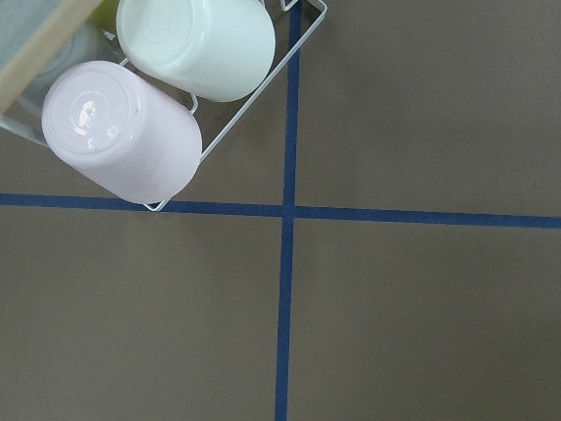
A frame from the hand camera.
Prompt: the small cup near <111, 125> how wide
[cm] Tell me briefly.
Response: Something like 6.0 cm.

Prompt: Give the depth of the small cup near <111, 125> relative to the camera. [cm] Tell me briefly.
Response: Close to 23.0 cm.

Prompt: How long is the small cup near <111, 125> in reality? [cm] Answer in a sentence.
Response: I'd guess 10.0 cm.

